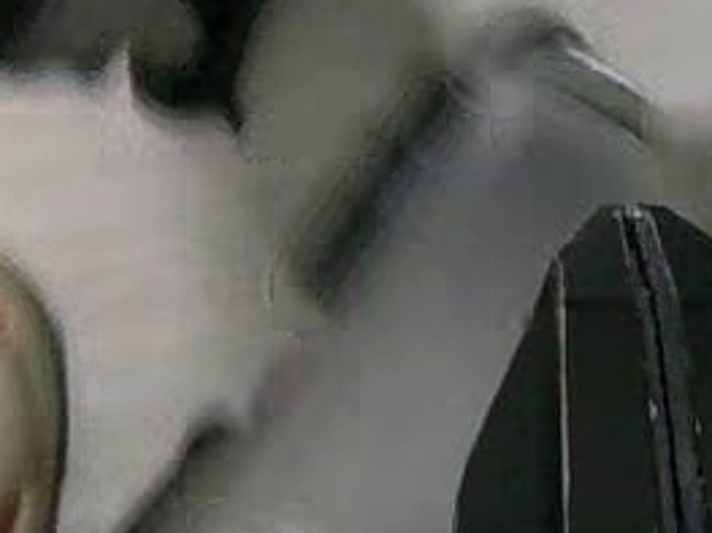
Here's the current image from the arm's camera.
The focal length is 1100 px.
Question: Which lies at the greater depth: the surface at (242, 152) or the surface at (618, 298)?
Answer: the surface at (242, 152)

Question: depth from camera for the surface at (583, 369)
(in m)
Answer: I'd say 0.08 m.

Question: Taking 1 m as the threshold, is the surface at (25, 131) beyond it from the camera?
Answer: no

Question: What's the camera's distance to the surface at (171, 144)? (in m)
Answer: It's roughly 0.72 m from the lens.

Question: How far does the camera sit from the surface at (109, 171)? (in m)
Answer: Approximately 0.73 m.

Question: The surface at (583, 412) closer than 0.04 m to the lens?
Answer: no

